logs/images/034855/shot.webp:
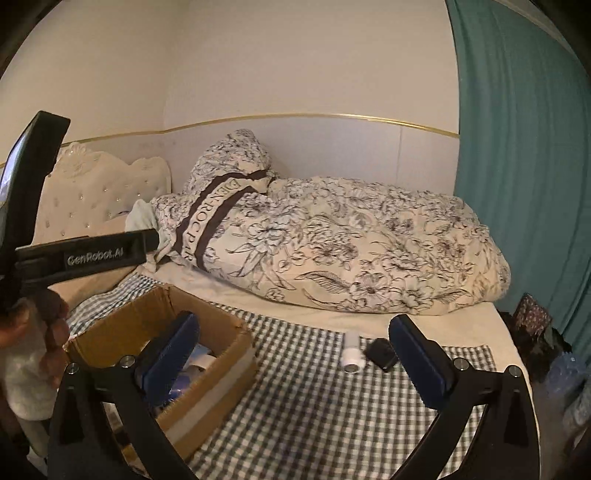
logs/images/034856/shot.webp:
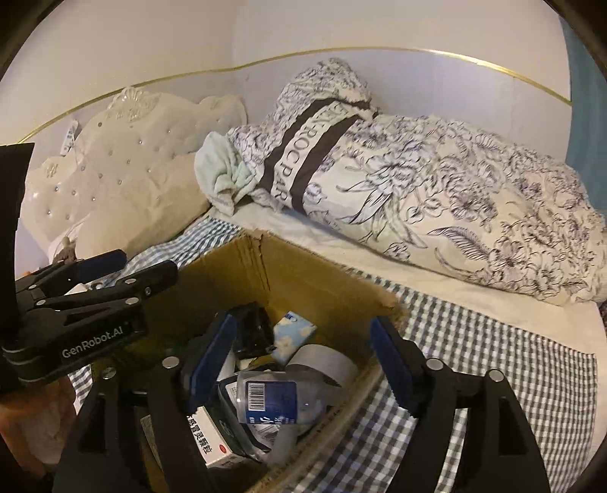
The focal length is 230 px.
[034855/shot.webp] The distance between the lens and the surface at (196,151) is 1.438m.
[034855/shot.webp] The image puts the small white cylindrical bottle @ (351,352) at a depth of 0.404m.
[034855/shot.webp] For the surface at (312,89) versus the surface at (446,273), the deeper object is the surface at (312,89).
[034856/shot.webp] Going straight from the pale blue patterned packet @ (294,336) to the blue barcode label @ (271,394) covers 0.125m.
